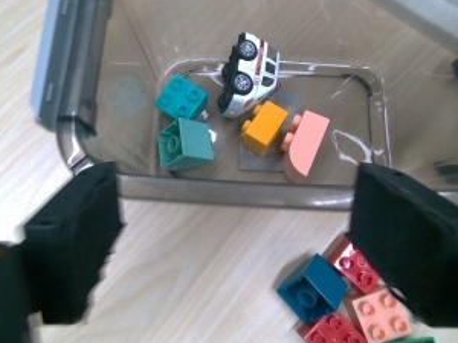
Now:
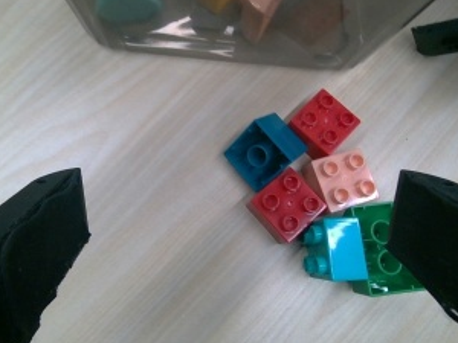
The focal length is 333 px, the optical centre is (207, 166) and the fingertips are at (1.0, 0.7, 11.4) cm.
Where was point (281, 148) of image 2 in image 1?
[326, 298]
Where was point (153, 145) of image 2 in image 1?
[216, 281]
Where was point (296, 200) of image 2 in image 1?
[341, 338]
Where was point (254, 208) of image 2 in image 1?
[305, 339]
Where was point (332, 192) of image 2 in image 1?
[370, 330]
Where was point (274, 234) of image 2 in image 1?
out of view
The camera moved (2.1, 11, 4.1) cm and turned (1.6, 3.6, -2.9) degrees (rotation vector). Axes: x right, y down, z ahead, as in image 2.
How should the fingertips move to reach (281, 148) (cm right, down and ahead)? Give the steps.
In image 1: (326, 298)
Lens distortion: small
Corrected for the turn = (326, 298) rotated by (-1.6, -3.6, 2.9) degrees = (297, 311)
Parallax in y = 311 − 148 = 163 px
Pixels from centre = 311 − 166 = 145 px
Depth = (focal length × move down − pixels from centre × move ahead) ÷ parallax = (333 × 11 − 145 × 4.1) ÷ 163 = (3663 − 594.5) ÷ 163 = 3068.5 ÷ 163 = 18.8 cm
Right of the camera = (x − centre x) × depth ÷ focal length = (281 − 207) × 18.8 ÷ 333 = 4.2 cm
Down from the camera = (y − centre y) × depth ÷ focal length = (148 − 166) × 18.8 ÷ 333 = -1.0 cm
From the fingertips = (right, down, depth) − fingertips = (4.2, -1.0, 18.8) − (1.0, 0.7, 11.4) = (3.2, -1.7, 7.4) cm
Between the fingers? no
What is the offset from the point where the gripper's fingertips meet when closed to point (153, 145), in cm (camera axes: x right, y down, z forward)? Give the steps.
In image 1: (216, 281)
Lens distortion: small
Corrected for the turn = (216, 281) rotated by (-1.6, -3.6, 2.9) degrees = (189, 291)
Parallax in y = 291 − 145 = 146 px
Pixels from centre = 291 − 166 = 125 px
Depth = (focal length × move down − pixels from centre × move ahead) ÷ parallax = (333 × 11 − 125 × 4.1) ÷ 146 = (3663 − 512.5) ÷ 146 = 3150.5 ÷ 146 = 21.6 cm
Right of the camera = (x − centre x) × depth ÷ focal length = (153 − 207) × 21.6 ÷ 333 = -3.5 cm
Down from the camera = (y − centre y) × depth ÷ focal length = (145 − 166) × 21.6 ÷ 333 = -1.4 cm
From the fingertips = (right, down, depth) − fingertips = (-3.5, -1.4, 21.6) − (1.0, 0.7, 11.4) = (-4.5, -2.1, 10.2) cm
Between the fingers? no
